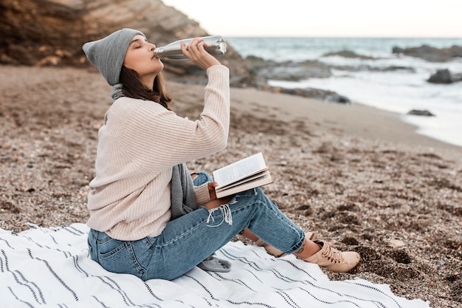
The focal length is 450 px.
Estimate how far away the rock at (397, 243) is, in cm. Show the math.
Edge pixels: (389, 243), (404, 243)
Actual size ≈ 12.0 cm
Apparent size = 404 − 389 = 15 px
Distance = focal length × actual size / apparent size = 450 × 12.0 / 15 = 360.0 cm
